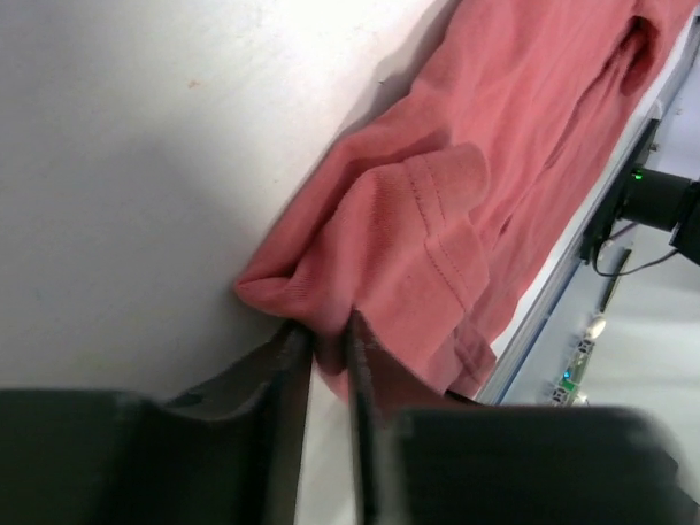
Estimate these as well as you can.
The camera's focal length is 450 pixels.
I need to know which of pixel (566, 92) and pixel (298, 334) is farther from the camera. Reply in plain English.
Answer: When pixel (566, 92) and pixel (298, 334) are compared by camera distance, the farther is pixel (566, 92).
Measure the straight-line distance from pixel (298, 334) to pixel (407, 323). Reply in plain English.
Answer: The 3D distance between pixel (298, 334) and pixel (407, 323) comes to 5.9 cm.
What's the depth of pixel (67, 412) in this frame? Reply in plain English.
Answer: As far as I can tell, pixel (67, 412) is 3.3 cm from the camera.
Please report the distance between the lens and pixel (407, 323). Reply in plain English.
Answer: The camera is separated from pixel (407, 323) by 16.3 cm.
